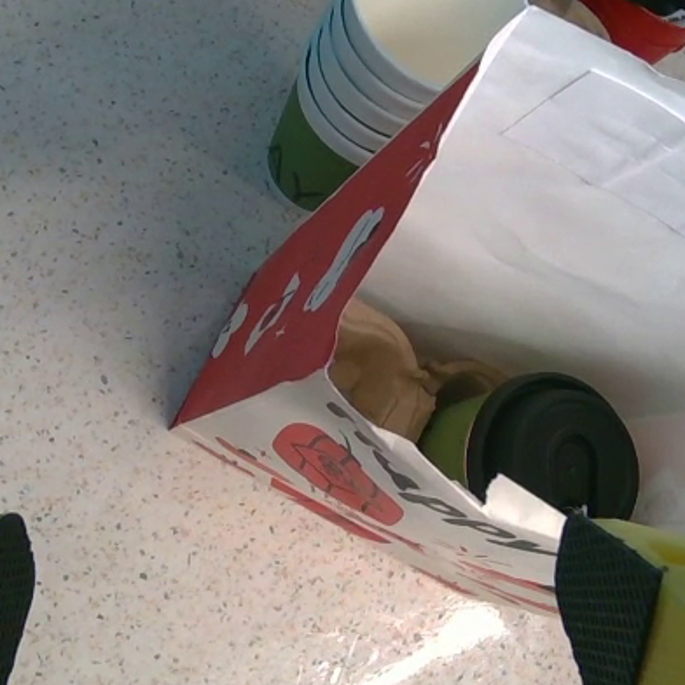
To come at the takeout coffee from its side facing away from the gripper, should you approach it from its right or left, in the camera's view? right
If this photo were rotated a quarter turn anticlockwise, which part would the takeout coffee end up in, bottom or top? top
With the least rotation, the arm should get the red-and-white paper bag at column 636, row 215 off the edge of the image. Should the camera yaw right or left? left
